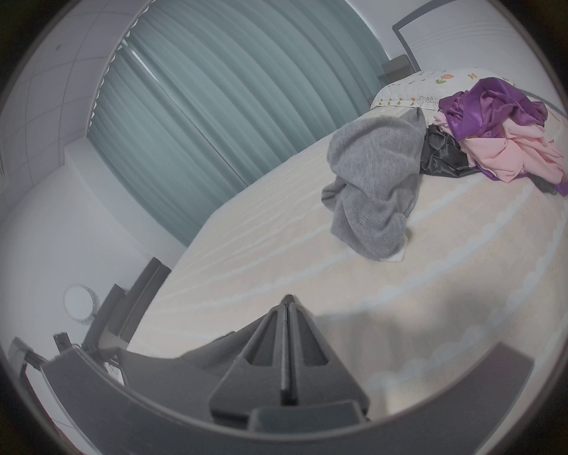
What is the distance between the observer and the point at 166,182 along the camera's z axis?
5.374ft

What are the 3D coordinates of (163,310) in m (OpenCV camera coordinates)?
(-0.493, 0.340, 0.481)

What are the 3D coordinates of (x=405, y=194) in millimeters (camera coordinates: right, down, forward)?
(164, -45, 172)

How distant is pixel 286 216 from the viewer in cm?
39.8

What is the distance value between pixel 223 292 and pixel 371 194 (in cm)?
34.4

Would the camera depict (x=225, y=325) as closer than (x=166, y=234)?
Yes

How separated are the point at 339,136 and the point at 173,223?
259.9 centimetres

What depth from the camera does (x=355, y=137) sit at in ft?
0.633

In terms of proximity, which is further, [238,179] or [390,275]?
[238,179]

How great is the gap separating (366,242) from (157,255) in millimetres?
2663

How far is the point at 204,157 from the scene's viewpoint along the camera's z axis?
1404mm

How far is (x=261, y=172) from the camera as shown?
1425 millimetres

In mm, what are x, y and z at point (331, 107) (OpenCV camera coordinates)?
(389, -978, 1020)

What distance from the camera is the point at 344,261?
0.196 m

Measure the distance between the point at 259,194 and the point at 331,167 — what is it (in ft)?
1.946

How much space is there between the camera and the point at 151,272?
1.664 m

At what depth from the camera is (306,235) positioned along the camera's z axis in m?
0.287

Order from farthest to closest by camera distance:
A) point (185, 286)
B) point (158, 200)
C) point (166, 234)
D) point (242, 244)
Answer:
1. point (166, 234)
2. point (158, 200)
3. point (185, 286)
4. point (242, 244)

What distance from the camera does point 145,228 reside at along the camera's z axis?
182.7cm

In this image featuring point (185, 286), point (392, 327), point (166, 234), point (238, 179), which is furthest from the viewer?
point (166, 234)

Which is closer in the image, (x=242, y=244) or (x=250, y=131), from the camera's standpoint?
(x=242, y=244)

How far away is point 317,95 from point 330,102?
0.121m

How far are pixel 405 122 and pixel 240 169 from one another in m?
1.471
